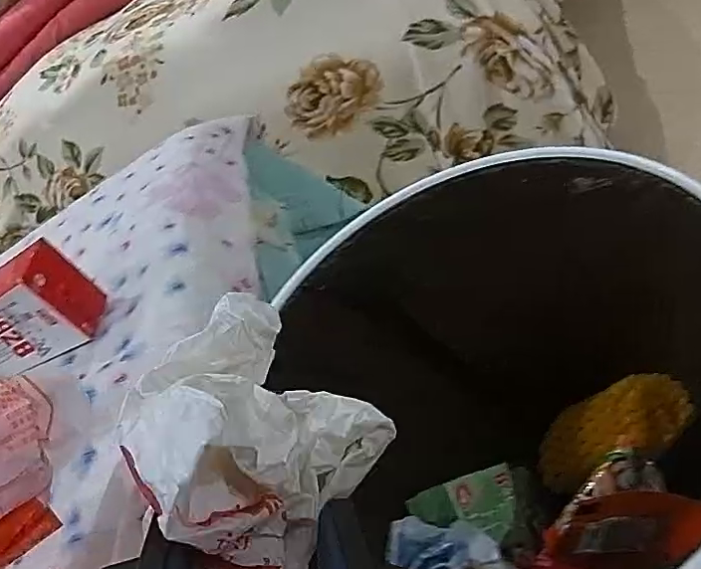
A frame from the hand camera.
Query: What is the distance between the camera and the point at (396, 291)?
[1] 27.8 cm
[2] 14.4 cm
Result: 1
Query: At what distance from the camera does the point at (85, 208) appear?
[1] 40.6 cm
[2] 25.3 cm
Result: 1
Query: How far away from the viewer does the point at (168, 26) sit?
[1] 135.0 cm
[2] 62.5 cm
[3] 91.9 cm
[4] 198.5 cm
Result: 3
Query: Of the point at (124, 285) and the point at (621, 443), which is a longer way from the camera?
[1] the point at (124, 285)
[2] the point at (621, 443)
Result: 1
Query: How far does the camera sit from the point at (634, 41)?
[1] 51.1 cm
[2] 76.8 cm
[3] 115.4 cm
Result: 3
